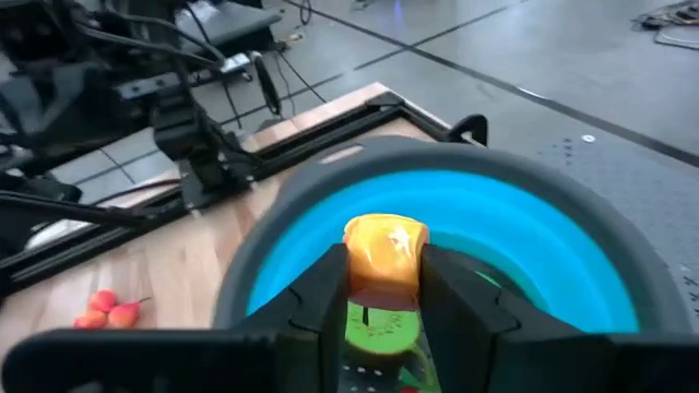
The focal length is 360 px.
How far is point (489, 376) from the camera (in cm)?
6.1
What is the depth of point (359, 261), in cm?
10.1
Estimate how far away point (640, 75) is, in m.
2.415
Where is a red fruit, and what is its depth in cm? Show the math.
Pixel: (89, 318)
Edge pixels: (75, 319), (106, 319)
Size in pixels = 106 - 75 = 31 px
Real size ~ 3.7 cm
Depth = focal length * real size / size in pixels = 360 * 3.7 / 31 = 43.0 cm
